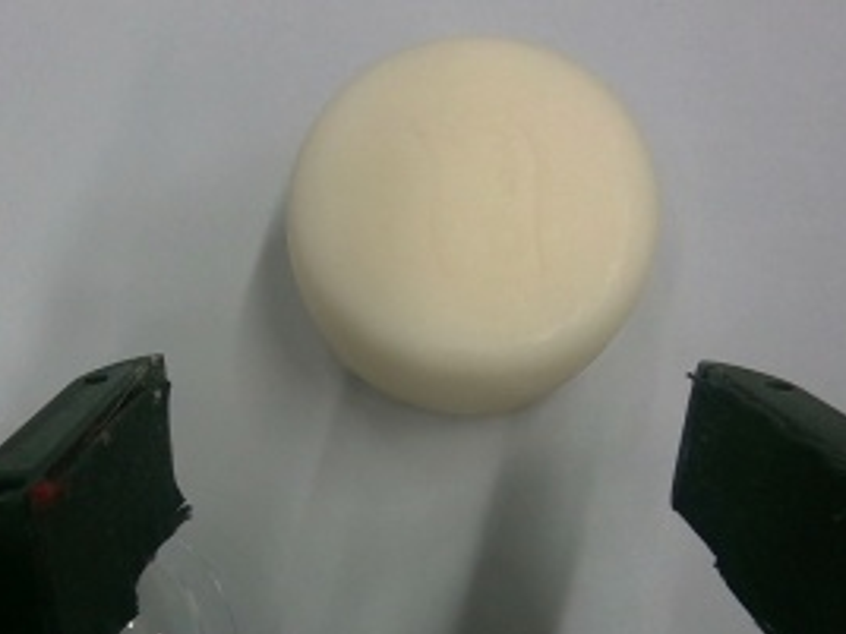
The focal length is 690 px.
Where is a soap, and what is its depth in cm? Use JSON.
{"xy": [475, 222], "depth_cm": 11.3}
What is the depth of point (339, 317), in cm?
11.5
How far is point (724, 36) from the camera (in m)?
0.158
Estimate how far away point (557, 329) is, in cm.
11.0
